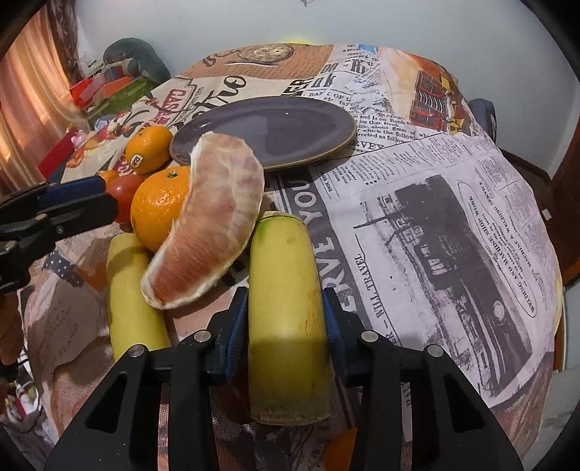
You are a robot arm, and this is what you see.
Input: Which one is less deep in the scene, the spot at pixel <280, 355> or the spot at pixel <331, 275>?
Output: The spot at pixel <280, 355> is closer to the camera.
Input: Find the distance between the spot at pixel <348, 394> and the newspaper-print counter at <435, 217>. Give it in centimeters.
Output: The distance is about 13.4 cm.
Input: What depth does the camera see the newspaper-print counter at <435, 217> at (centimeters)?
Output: 14.0 cm.
